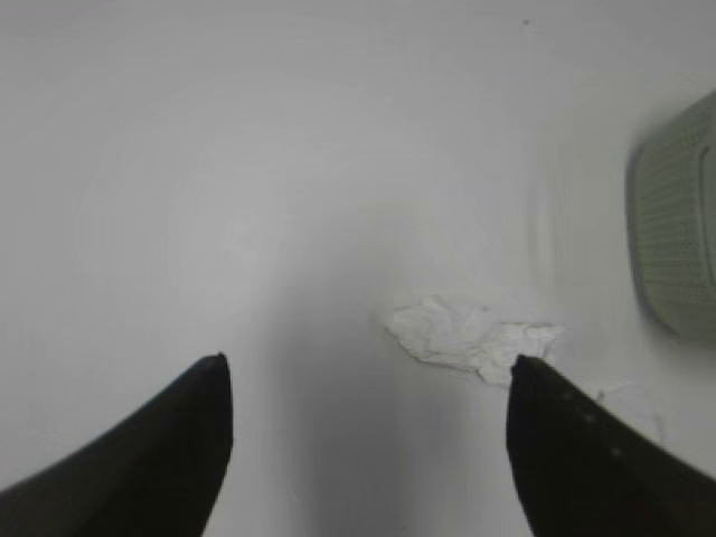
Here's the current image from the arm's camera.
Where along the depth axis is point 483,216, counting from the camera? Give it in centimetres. 34.2
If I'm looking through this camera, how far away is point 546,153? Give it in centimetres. 35.1
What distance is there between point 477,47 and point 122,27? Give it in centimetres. 21.7
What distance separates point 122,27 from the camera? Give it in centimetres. 32.9
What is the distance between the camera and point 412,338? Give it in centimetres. 31.6
